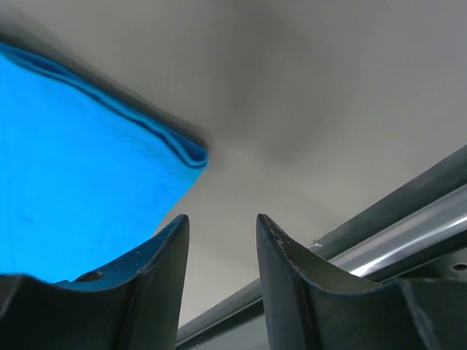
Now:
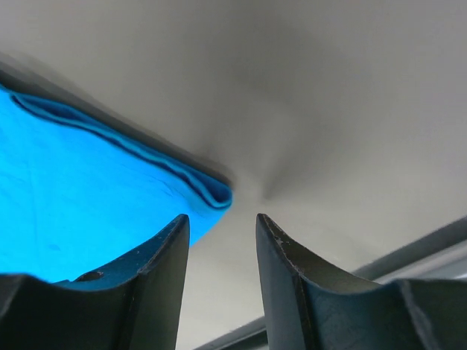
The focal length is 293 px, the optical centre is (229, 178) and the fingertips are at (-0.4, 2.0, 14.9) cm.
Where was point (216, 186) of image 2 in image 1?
[192, 146]
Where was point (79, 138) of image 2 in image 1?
[60, 92]
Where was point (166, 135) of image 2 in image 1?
[146, 93]
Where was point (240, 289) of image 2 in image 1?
[215, 263]
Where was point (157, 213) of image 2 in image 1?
[134, 176]
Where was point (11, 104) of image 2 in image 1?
out of view
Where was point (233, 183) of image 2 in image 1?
[208, 145]
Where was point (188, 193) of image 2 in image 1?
[165, 153]
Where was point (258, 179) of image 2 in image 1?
[232, 143]
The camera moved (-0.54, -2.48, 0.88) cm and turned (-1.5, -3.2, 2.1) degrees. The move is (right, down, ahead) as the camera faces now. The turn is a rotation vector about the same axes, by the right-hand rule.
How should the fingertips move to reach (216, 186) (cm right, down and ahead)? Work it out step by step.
Match in image 1: (192, 146)
Lens distortion: small
With the camera's turn undone = (192, 146) rotated by (1.5, 3.2, -2.1) degrees = (207, 139)
Disparity in y = 139 − 186 = -47 px
Pixels from centre = 139 − 178 = -39 px
Depth = (focal length × move down − pixels from centre × move ahead) ÷ disparity = (293 × (-2.48) − (-39) × 0.88) ÷ (-47) = (-726.64 − (-34.32)) ÷ (-47) = -692.32 ÷ (-47) = 14.7 cm
Right of the camera = (x − centre x) × depth ÷ focal length = (216 − 229) × 14.7 ÷ 293 = -0.7 cm
Down from the camera = (y − centre y) × depth ÷ focal length = (186 − 178) × 14.7 ÷ 293 = 0.4 cm
Offset = (right, down, depth) − fingertips = (-0.7, 0.4, 14.7) − (-0.4, 2.0, 14.9) = (-0.3, -1.6, -0.2) cm
Is that point where the fingertips would close? maybe
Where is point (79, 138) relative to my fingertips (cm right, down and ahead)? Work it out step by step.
Match in image 1: (60, 92)
Lens distortion: small
With the camera's turn undone = (60, 92) rotated by (1.5, 3.2, -2.1) degrees = (77, 92)
Disparity in y = 92 − 138 = -46 px
Pixels from centre = 92 − 178 = -86 px
Depth = (focal length × move down − pixels from centre × move ahead) ÷ disparity = (293 × (-2.48) − (-86) × 0.88) ÷ (-46) = (-726.64 − (-75.68)) ÷ (-46) = -650.96 ÷ (-46) = 14.2 cm
Right of the camera = (x − centre x) × depth ÷ focal length = (79 − 229) × 14.2 ÷ 293 = -7.3 cm
Down from the camera = (y − centre y) × depth ÷ focal length = (138 − 178) × 14.2 ÷ 293 = -1.9 cm
Offset = (right, down, depth) − fingertips = (-7.3, -1.9, 14.2) − (-0.4, 2.0, 14.9) = (-6.9, -3.9, -0.7) cm
Is that point where the fingertips would close? no
